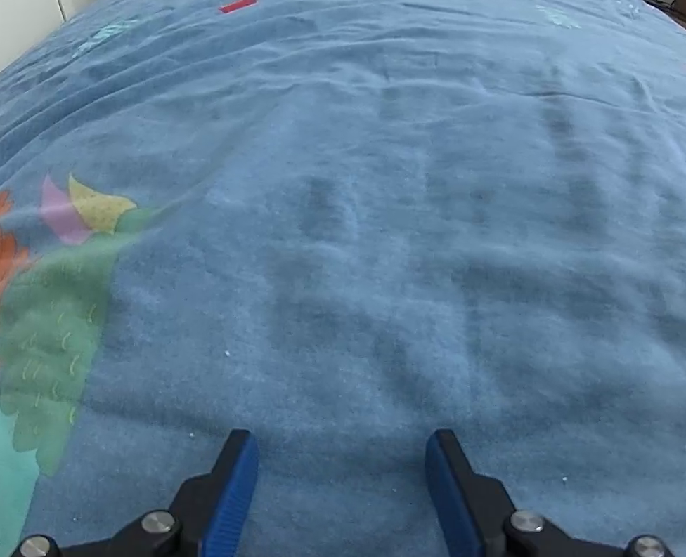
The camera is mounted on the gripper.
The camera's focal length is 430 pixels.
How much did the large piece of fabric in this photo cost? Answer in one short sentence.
The photo can't show what the fabric cost.

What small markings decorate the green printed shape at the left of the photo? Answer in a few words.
Small yellowish curved lines

hey which is further back, the bed at pixel (349,171) or the surface at (255,53)
Tell me briefly.
The surface at (255,53) is farther.

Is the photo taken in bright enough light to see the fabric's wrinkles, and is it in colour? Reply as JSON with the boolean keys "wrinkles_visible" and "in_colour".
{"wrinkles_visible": true, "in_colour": true}

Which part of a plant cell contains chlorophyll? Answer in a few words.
The chloroplasts

